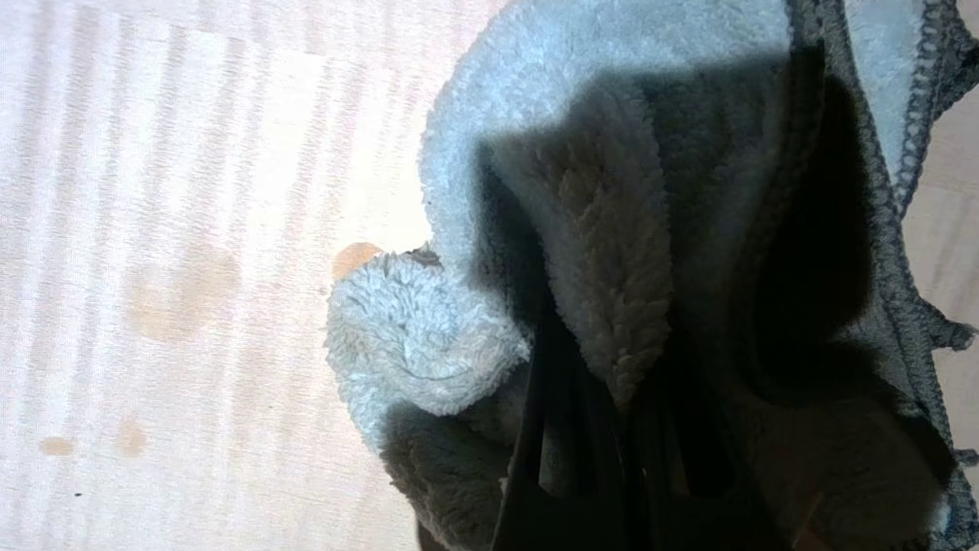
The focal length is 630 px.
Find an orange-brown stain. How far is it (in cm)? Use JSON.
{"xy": [177, 295], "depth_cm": 15.8}
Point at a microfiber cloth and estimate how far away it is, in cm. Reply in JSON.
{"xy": [678, 132], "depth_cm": 12.1}
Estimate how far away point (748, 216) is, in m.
0.122
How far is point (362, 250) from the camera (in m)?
0.154
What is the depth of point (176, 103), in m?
0.147
